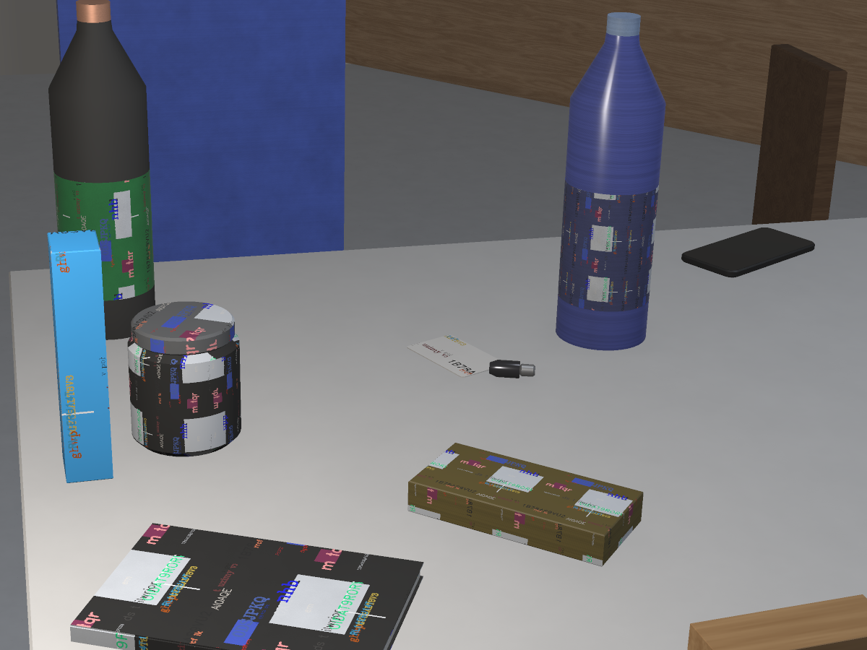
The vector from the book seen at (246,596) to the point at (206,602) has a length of 0.1 feet.
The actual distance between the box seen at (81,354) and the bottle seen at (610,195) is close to 1.7 feet.
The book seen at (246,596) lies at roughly 3.5 feet from the camera.
